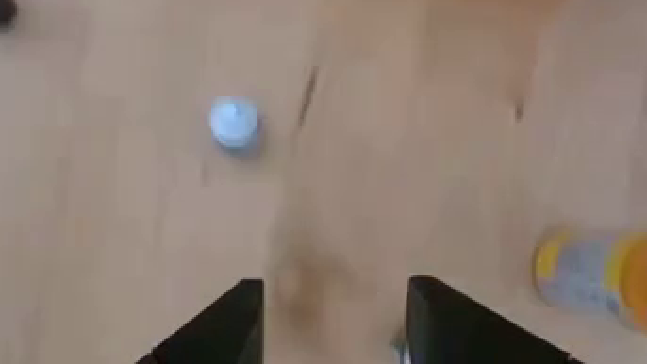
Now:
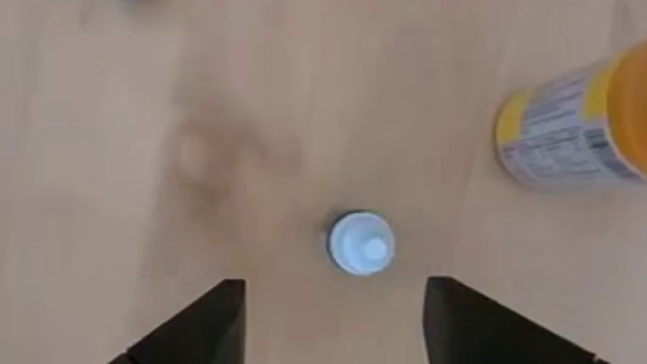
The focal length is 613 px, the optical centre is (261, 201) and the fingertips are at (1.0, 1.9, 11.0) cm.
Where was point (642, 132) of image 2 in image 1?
[641, 303]
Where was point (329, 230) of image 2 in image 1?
[400, 347]
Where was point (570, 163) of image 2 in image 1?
[591, 308]
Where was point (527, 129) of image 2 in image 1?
[559, 274]
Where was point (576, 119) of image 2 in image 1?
[597, 283]
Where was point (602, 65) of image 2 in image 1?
[617, 239]
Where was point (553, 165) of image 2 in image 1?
[579, 305]
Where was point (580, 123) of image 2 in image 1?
[600, 286]
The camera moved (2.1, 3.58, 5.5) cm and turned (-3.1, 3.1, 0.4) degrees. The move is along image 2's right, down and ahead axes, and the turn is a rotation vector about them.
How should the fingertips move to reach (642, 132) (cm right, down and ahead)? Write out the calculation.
Same point in image 1: (641, 303)
Lens distortion: small
With the camera's turn undone = (641, 303) rotated by (3.1, -3.1, -0.4) degrees = (595, 264)
Parallax in y = 264 - 132 = 132 px
Pixels from centre = 264 - 201 = 63 px
Depth = (focal length · move down - pixels from centre · move ahead) / parallax = (613 · 3.58 - 63 · 5.5) / 132 = (2194.54 - 346.5) / 132 = 1848.04 / 132 = 14.0 cm
Right of the camera = (x - centre x) · depth / focal length = (642 - 261) · 14.0 / 613 = 8.7 cm
Down from the camera = (y - centre y) · depth / focal length = (132 - 201) · 14.0 / 613 = -1.6 cm
From the fingertips = (right, down, depth) - fingertips = (8.7, -1.6, 14.0) - (1.0, 1.9, 11.0) = (7.7, -3.5, 3.0) cm
Is that point where the fingertips would close? no
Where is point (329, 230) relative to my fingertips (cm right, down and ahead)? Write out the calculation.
Same point in image 1: (400, 347)
Lens distortion: small
With the camera's turn undone = (400, 347) rotated by (3.1, -3.1, -0.4) degrees = (365, 310)
Parallax in y = 310 - 230 = 80 px
Pixels from centre = 310 - 201 = 109 px
Depth = (focal length · move down - pixels from centre · move ahead) / parallax = (613 · 3.58 - 109 · 5.5) / 80 = (2194.54 - 599.5) / 80 = 1595.04 / 80 = 19.9 cm
Right of the camera = (x - centre x) · depth / focal length = (329 - 261) · 19.9 / 613 = 2.2 cm
Down from the camera = (y - centre y) · depth / focal length = (230 - 201) · 19.9 / 613 = 0.9 cm
From the fingertips = (right, down, depth) - fingertips = (2.2, 0.9, 19.9) - (1.0, 1.9, 11.0) = (1.2, -1.0, 8.9) cm
Is that point where the fingertips would close? no
